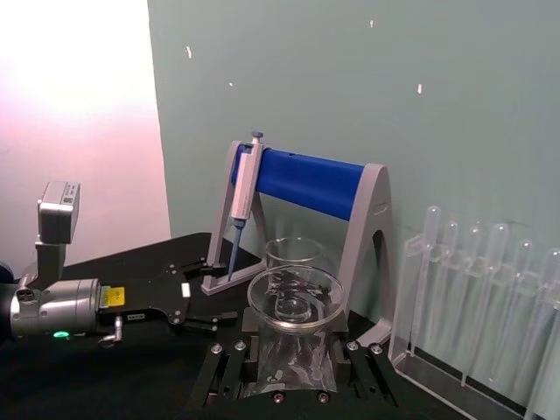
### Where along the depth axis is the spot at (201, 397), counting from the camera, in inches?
4.5 in

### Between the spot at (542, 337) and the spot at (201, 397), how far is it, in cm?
42.1 cm

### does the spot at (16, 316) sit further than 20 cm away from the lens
Yes

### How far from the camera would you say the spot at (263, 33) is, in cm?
61.2 cm

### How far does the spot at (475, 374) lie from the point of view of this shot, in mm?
443 mm

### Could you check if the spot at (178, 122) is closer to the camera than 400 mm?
No

